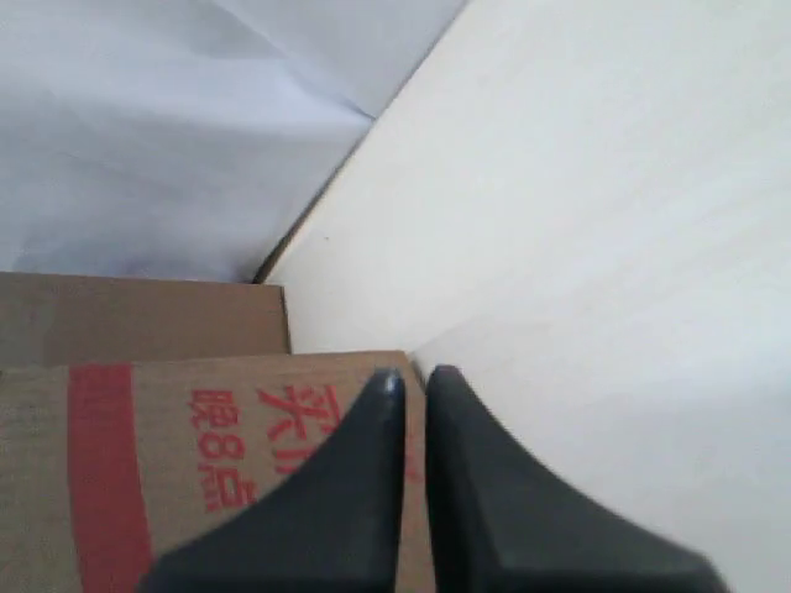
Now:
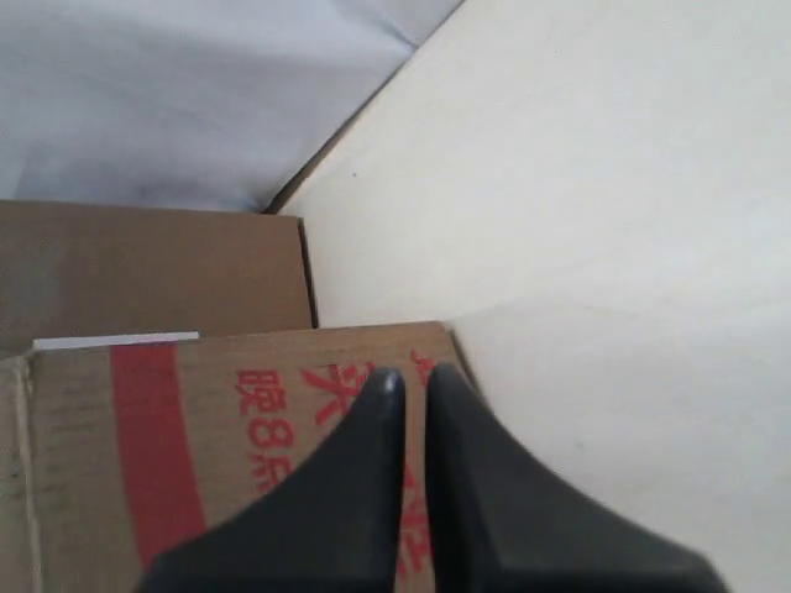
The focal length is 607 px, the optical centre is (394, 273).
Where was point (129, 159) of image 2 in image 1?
[118, 235]
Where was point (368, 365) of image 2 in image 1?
[326, 386]
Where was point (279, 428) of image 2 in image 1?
[230, 441]
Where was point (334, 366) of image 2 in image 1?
[291, 387]
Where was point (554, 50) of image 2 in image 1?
[481, 104]
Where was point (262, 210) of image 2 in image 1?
[246, 282]
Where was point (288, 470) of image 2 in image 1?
[237, 479]
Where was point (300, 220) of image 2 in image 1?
[282, 288]
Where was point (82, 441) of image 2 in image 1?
[35, 447]
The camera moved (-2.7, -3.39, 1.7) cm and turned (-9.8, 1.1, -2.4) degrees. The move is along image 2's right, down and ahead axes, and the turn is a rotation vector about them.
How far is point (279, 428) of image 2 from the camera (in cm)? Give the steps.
Match in image 1: (230, 441)
Lens distortion: small
With the camera's turn undone = (230, 441) rotated by (9.8, -1.1, 2.4) degrees = (218, 327)
Disparity in y = 327 - 428 = -101 px
Pixels from centre = 327 - 273 = 54 px
Depth = (focal length * move down - pixels from centre * move ahead) / disparity = (607 * (-3.39) - 54 * 1.7) / (-101) = (-2057.73 - 91.8) / (-101) = -2149.53 / (-101) = 21.3 cm
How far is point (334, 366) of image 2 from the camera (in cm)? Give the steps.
Match in image 1: (291, 387)
Lens distortion: small
With the camera's turn undone = (291, 387) rotated by (9.8, -1.1, 2.4) degrees = (278, 278)
Disparity in y = 278 - 366 = -88 px
Pixels from centre = 278 - 273 = 5 px
Depth = (focal length * move down - pixels from centre * move ahead) / disparity = (607 * (-3.39) - 5 * 1.7) / (-88) = (-2057.73 - 8.5) / (-88) = -2066.23 / (-88) = 23.5 cm
